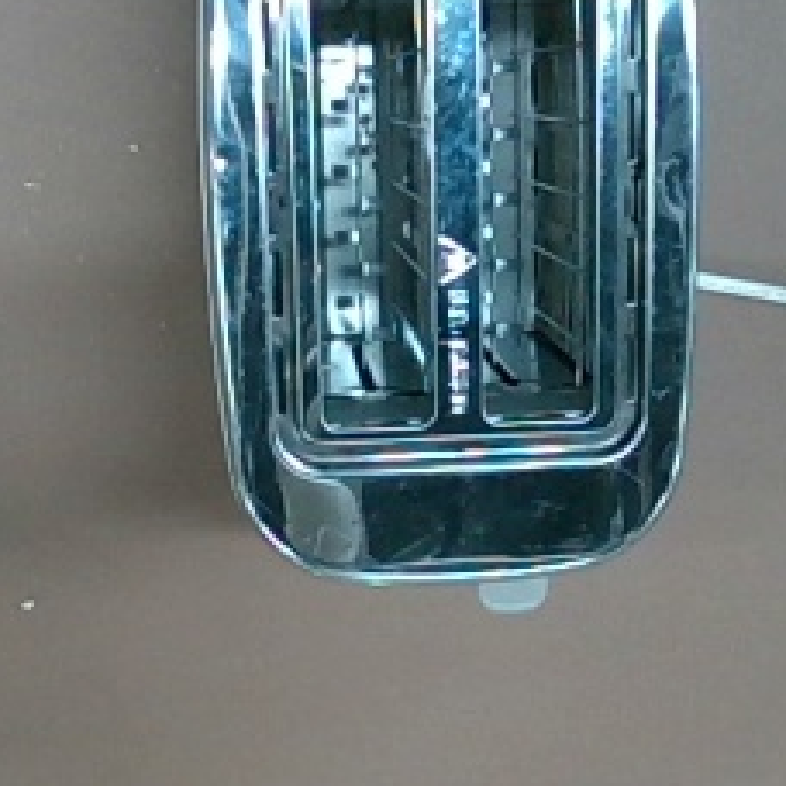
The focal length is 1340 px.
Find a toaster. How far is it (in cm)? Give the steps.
Location: (453, 187)
Edges: (204, 207), (699, 166)
Apparent span = √((699 - 204)² + (207 - 166)²) = 497 px
Physical span ≈ 15.4 cm
Depth = focal length × physical span / apparent span = 1340 × 15.4 / 497 = 41.5 cm
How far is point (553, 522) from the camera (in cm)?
43.3
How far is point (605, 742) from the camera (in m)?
0.647
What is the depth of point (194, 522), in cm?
62.0
